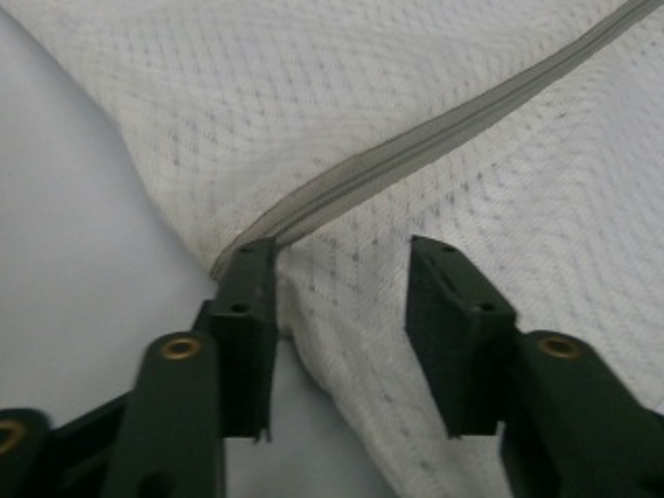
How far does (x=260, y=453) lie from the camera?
101mm

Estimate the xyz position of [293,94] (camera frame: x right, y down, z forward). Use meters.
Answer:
(-0.013, -0.053, 0.154)

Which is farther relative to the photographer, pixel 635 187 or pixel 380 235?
pixel 635 187

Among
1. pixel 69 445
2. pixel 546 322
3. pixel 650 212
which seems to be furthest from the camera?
pixel 650 212

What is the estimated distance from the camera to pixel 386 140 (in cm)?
13.4

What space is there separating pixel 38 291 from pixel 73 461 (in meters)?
0.078

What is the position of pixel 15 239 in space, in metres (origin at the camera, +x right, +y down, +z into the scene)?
(-0.097, -0.003, 0.130)

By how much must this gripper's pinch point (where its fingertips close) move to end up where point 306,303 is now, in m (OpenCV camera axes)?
(-0.007, 0.005, -0.013)

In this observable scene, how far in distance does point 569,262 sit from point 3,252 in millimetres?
160

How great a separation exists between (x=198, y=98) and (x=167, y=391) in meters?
0.116

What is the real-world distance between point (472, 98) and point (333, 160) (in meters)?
0.063

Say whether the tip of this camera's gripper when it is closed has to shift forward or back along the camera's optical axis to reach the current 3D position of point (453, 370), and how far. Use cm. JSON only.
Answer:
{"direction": "back", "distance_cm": 3.7}

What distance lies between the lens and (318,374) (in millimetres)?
93

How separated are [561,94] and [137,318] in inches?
6.45

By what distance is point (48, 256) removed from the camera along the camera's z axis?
12.7 cm

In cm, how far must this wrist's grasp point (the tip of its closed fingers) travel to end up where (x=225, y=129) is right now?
6.2

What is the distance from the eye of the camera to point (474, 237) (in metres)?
0.123

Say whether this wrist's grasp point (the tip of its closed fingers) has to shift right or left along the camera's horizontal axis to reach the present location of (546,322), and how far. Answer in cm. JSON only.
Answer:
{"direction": "right", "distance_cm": 4.8}

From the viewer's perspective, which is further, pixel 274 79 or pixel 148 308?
pixel 274 79

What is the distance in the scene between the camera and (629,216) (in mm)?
134

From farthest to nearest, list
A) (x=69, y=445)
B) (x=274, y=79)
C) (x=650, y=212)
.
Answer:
(x=274, y=79) → (x=650, y=212) → (x=69, y=445)

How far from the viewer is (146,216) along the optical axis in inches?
5.05

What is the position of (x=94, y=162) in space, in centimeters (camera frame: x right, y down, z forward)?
(-8.0, -2.9, 14.6)

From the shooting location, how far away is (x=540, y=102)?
167 mm

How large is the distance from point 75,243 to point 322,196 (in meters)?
0.076

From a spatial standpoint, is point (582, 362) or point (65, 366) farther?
point (65, 366)

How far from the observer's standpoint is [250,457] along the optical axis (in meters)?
0.100
